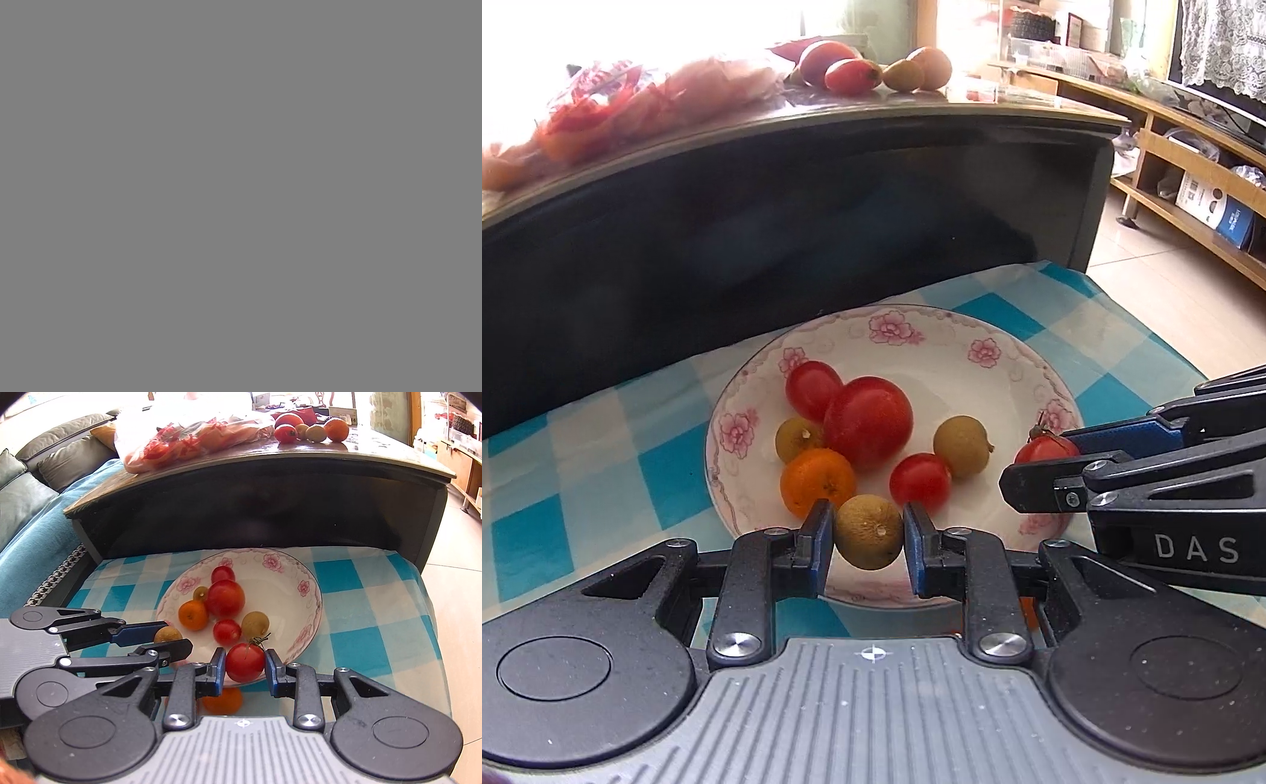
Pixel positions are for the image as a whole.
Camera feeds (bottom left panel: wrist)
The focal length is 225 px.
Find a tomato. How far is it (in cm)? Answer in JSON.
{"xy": [245, 662], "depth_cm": 13.1}
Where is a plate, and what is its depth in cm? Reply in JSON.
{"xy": [304, 585], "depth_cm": 23.4}
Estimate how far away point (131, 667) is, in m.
0.119
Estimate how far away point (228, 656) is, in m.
0.136
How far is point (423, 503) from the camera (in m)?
0.204
